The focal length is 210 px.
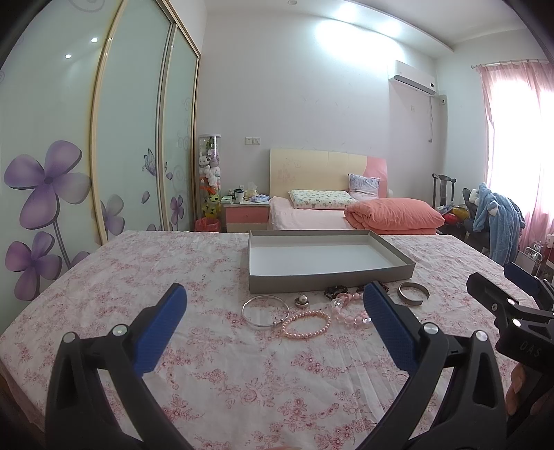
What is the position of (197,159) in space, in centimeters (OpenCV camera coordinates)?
(-89.9, -75.5, 221.8)

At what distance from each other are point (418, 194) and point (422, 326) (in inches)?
129.47

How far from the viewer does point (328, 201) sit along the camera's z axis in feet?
6.56

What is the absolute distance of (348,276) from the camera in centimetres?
33.6

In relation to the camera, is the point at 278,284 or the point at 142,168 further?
the point at 142,168

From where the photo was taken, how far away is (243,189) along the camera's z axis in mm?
2396

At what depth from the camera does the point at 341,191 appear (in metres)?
2.35

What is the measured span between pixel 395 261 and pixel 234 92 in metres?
2.42

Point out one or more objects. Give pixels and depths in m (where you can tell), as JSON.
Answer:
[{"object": "silver cuff", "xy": [412, 294], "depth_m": 0.316}, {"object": "small pink pearl bracelet", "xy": [306, 323]}, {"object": "orange quilt", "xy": [394, 214], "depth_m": 1.289}, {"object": "floral-cloth table", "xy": [138, 277], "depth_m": 0.338}, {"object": "chunky pink bead bracelet", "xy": [349, 309]}, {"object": "pearl ring", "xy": [301, 301]}]

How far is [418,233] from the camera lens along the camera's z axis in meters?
1.29

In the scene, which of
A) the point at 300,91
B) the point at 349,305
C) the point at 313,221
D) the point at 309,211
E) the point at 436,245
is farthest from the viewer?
the point at 300,91

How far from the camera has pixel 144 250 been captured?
44.0 cm

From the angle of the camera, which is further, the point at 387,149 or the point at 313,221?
the point at 387,149

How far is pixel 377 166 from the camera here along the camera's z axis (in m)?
2.37

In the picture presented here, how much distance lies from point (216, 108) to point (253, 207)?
1242 mm

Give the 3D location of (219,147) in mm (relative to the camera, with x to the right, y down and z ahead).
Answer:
(-608, -836, 2121)

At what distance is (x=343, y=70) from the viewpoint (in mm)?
2044

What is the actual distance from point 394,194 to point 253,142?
1960mm
